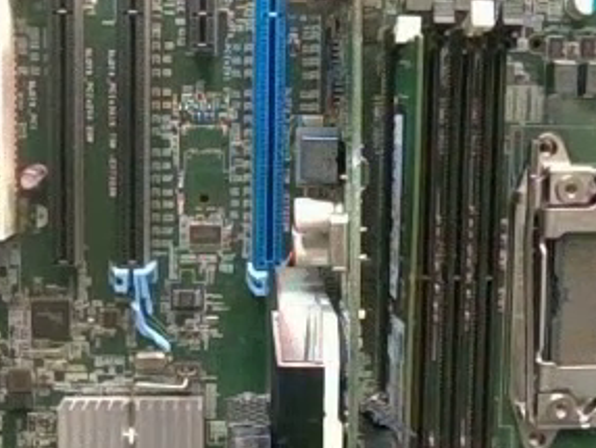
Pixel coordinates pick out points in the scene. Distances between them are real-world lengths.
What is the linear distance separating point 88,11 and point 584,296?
0.582 ft

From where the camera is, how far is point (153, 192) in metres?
0.251

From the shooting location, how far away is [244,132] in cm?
25.0

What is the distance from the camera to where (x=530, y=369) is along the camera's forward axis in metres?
0.264

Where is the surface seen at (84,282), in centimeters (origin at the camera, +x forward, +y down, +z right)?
(25.2, 1.8, -6.6)

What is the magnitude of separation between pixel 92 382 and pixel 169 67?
0.100 metres

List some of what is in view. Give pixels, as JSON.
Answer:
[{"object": "gpu", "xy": [303, 380]}]

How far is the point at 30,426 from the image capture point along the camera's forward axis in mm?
257

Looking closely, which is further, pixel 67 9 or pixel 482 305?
pixel 482 305

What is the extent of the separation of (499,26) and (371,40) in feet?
0.125

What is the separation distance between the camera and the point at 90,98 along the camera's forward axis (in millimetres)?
245

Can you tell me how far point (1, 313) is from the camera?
252 mm

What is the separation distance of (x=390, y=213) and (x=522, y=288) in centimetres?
4.9

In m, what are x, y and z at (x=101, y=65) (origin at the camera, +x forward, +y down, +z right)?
(0.244, -0.048, -0.060)

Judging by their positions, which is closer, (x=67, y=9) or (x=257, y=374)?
(x=67, y=9)

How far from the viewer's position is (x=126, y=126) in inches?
9.70

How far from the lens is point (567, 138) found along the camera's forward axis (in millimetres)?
258
